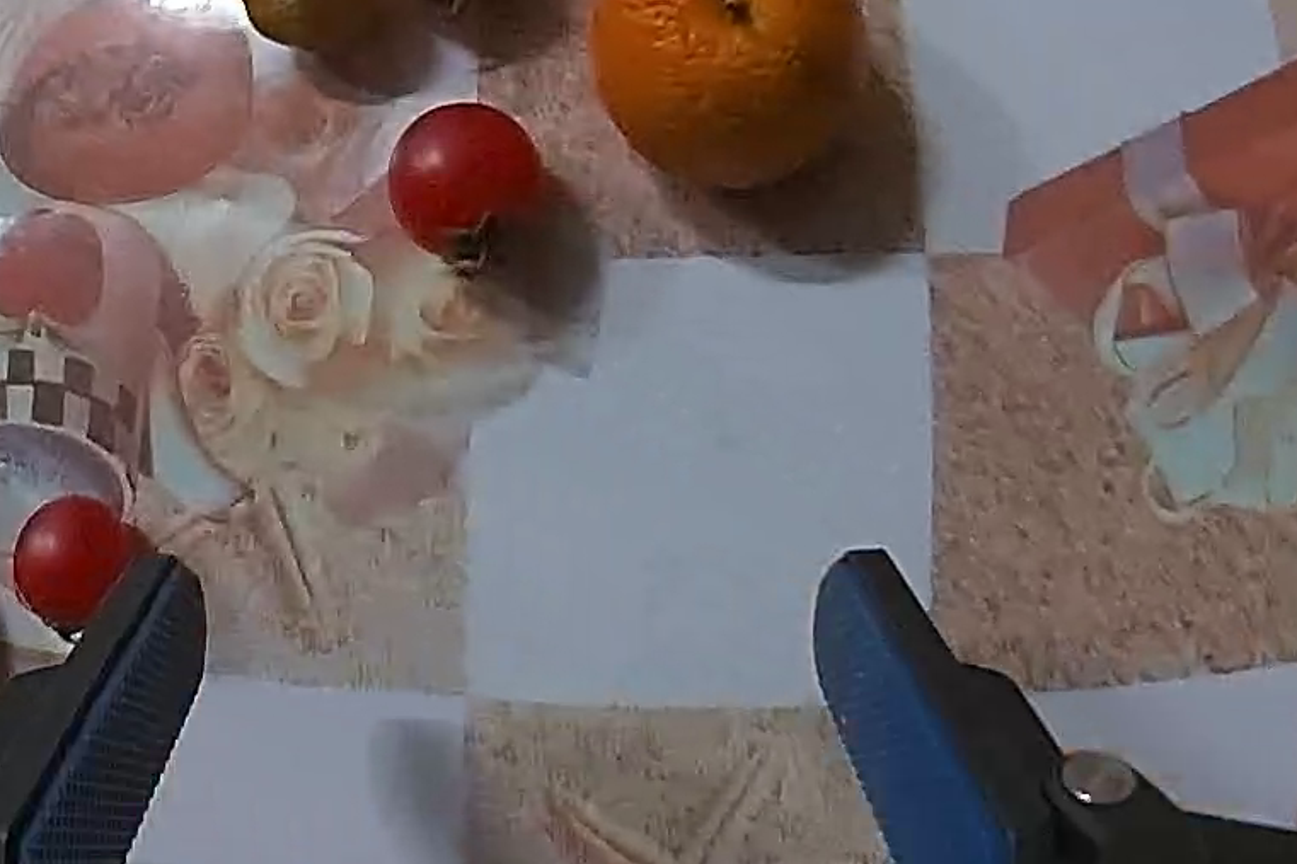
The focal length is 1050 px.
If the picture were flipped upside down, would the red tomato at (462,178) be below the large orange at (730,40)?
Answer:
no
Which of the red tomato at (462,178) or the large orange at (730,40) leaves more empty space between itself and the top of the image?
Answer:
the red tomato
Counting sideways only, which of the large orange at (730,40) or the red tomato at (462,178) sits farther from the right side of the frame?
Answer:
the red tomato
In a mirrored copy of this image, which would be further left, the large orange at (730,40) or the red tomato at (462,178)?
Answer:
the large orange
